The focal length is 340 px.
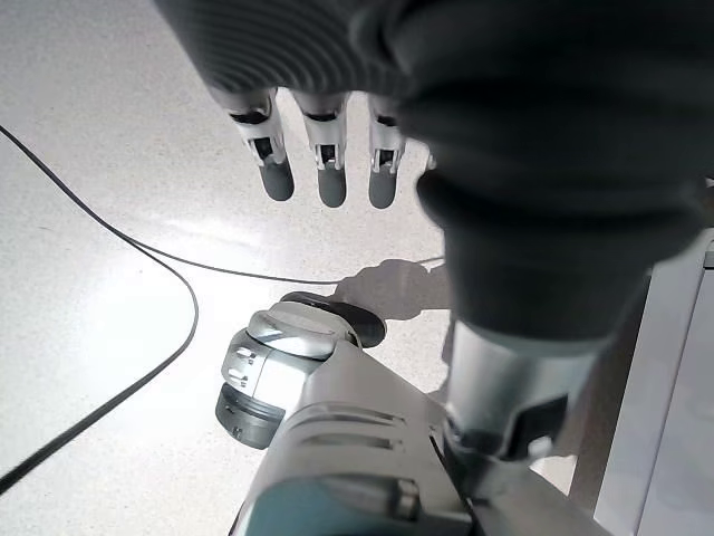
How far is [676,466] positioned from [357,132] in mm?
683

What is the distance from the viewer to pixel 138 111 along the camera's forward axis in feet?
1.936

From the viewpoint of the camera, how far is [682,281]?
500 millimetres

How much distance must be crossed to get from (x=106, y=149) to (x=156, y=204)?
126 mm

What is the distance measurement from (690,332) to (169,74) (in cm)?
89.6

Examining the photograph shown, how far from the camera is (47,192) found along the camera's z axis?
59.1cm

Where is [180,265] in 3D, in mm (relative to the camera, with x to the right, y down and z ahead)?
(-302, -56, 602)

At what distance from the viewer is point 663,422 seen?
47.3cm

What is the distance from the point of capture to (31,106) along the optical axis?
1.935 ft

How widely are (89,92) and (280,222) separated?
0.389 m

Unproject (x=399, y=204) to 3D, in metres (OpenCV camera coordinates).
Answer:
(0.090, -0.171, 0.631)

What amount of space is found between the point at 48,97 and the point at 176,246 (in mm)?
335

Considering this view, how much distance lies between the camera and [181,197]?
1.963 ft

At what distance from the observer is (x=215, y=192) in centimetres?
60.1

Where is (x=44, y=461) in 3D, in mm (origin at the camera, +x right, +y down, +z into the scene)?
(-551, 295, 613)

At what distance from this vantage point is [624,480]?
0.510m

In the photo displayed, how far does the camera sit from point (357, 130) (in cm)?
62.2

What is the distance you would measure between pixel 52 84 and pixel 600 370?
3.607 feet
